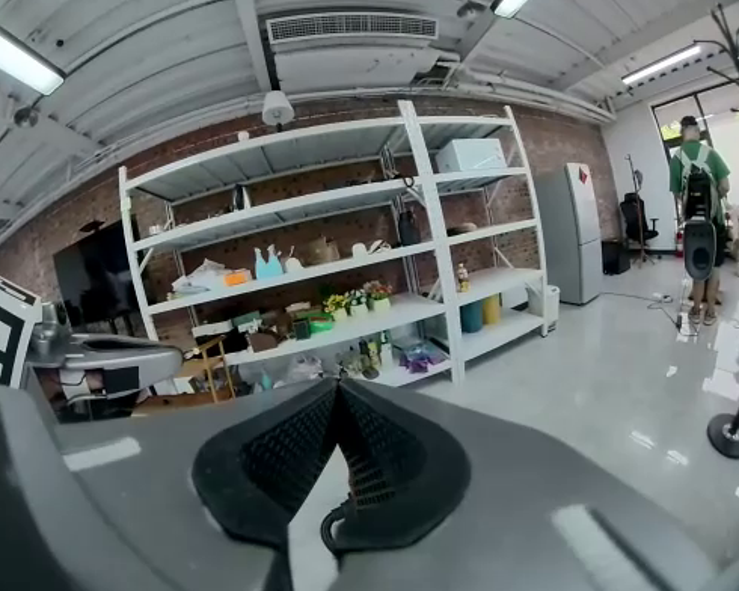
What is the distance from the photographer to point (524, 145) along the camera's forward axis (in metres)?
2.26

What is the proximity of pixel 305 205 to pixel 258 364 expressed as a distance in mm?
1325

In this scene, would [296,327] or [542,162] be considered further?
[542,162]

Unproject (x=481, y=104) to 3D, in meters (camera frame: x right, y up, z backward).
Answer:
(1.368, 2.168, -2.035)

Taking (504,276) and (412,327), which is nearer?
(504,276)

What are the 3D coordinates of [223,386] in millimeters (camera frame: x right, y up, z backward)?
(-978, -644, -1328)

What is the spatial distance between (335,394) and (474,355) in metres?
1.73

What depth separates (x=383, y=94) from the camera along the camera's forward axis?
65.06 inches

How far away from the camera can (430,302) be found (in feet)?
5.17

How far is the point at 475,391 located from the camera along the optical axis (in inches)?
56.86

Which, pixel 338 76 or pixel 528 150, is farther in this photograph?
pixel 528 150

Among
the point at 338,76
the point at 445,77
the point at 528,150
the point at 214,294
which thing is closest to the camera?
the point at 214,294

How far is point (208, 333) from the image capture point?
4.778 ft

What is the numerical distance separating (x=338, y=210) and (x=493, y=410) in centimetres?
179.2

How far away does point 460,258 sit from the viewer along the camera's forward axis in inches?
85.78

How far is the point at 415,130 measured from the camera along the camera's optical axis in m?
1.24

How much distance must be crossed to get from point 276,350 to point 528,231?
2.89 m

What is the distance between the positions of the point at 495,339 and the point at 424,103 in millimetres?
2339

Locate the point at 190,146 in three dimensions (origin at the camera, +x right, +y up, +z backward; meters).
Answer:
(-1.583, 1.331, -1.434)

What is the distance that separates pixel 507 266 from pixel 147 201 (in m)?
3.60

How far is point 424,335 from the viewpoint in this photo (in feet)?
6.87

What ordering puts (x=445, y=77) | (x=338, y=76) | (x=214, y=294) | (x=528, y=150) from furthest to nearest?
(x=528, y=150), (x=445, y=77), (x=338, y=76), (x=214, y=294)

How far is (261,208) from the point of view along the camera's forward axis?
3.635 feet
